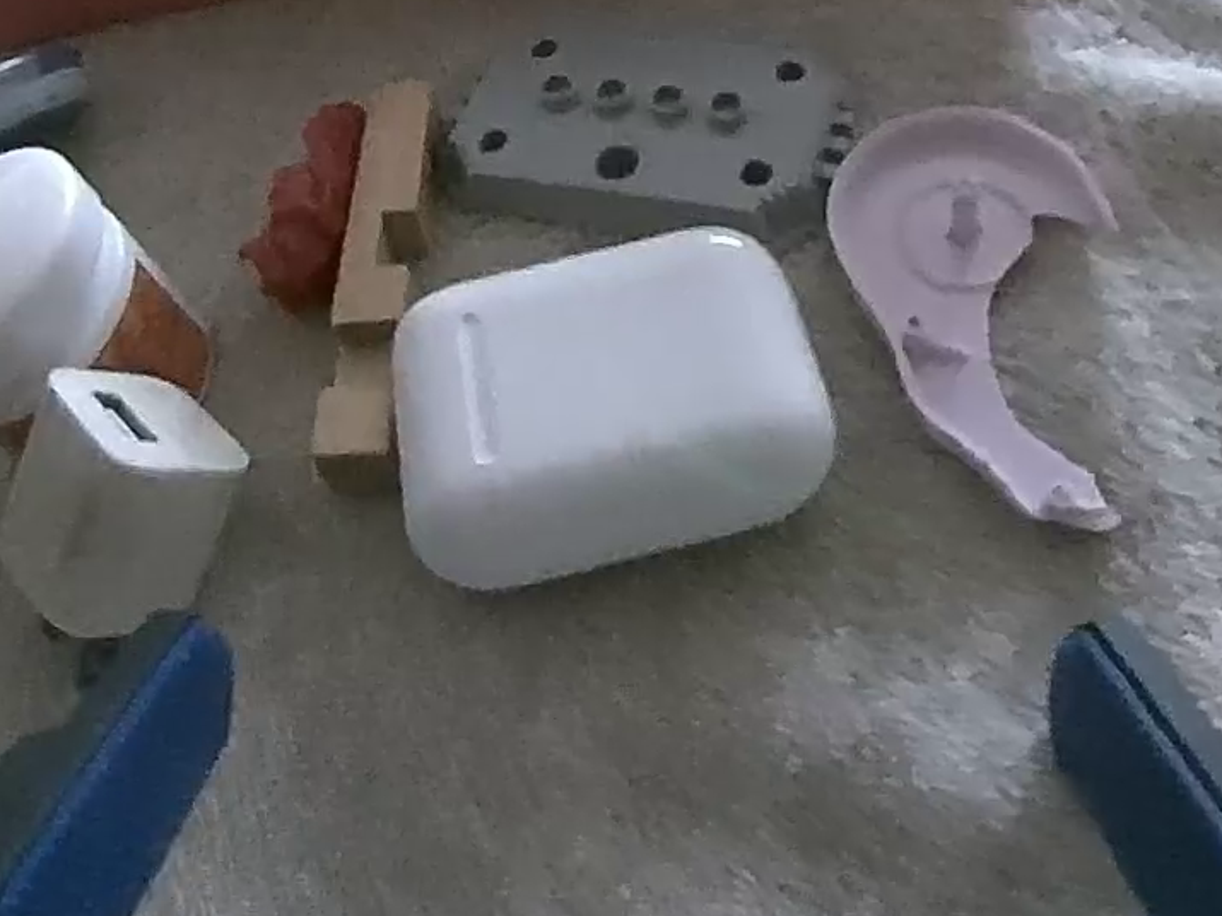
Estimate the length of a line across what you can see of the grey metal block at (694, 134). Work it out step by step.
Physical span: about 6.9 cm
Edges: (447, 130), (855, 138)
Span in the image = sqrt((855 - 447)^2 + (138 - 130)^2) = 408 px
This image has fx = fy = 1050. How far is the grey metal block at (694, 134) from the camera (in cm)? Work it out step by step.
Distance = focal length * physical span / span in the image = 1050 * 6.9 / 408 = 17.8 cm
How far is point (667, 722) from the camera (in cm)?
11.8
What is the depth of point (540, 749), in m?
0.12
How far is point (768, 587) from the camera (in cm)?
12.6
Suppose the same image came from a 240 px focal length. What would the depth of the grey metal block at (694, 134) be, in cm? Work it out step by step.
Distance = focal length * physical span / span in the image = 240 * 6.9 / 408 = 4.1 cm
